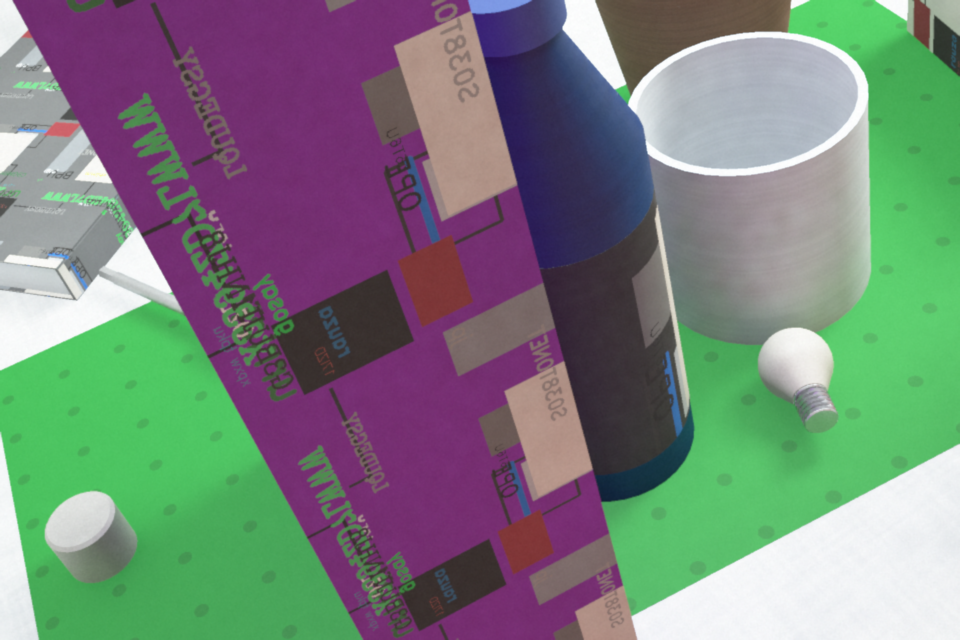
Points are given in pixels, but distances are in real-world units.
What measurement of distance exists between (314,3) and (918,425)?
1.001 ft

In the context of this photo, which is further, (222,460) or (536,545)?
(222,460)

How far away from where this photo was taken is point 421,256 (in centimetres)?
21.4

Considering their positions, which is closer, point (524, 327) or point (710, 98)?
point (524, 327)

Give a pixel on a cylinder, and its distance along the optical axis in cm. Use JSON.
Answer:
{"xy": [91, 537], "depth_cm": 43.9}

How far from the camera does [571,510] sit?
10.73 inches

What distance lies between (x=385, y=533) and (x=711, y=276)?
225 millimetres

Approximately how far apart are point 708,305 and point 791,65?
0.305 feet

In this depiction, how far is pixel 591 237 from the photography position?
347mm

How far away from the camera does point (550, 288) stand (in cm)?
35.8

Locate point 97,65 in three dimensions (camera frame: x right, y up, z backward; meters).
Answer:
(-0.052, 0.035, -0.171)

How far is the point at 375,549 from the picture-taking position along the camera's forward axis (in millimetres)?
253

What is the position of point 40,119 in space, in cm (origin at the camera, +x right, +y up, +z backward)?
(-22.8, 10.4, -65.5)

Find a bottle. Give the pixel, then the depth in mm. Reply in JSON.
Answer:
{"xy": [592, 242], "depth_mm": 348}

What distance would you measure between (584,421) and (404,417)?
170 millimetres

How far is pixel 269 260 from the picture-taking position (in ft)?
0.662

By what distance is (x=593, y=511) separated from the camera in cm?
27.6

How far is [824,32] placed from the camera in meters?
0.588

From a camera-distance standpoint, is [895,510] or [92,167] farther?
[92,167]
